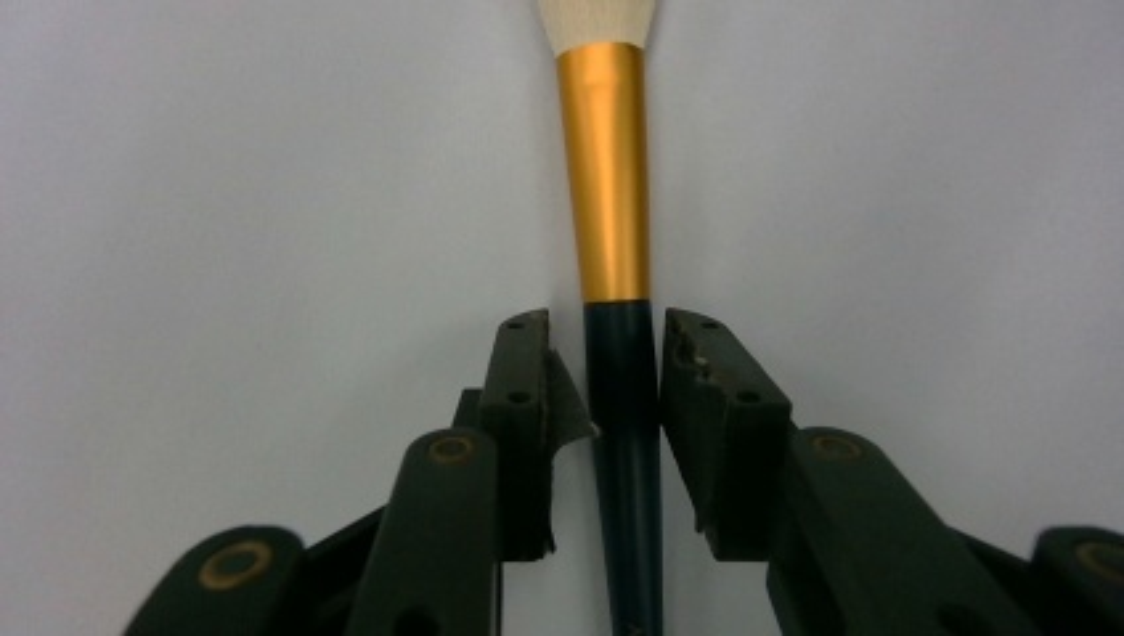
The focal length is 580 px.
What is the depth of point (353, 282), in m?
0.12
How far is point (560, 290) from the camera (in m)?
0.12
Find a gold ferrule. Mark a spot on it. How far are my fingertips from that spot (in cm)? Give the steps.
Where the fingertips would meet: at (611, 356), depth ≈ 11.4 cm
Gold ferrule: at (597, 67), depth ≈ 10.2 cm
Forward = object depth − fingertip depth = 10.2 − 11.4 = -1.2 cm
Right of the fingertips ≈ -0.3 cm
Down from the fingertips ≈ -5.2 cm
Straight-line distance = √(forward² + right² + down²) = √((-1.2)² + (-0.3)² + (-5.2)²) = 5.3 cm
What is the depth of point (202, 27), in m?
0.11
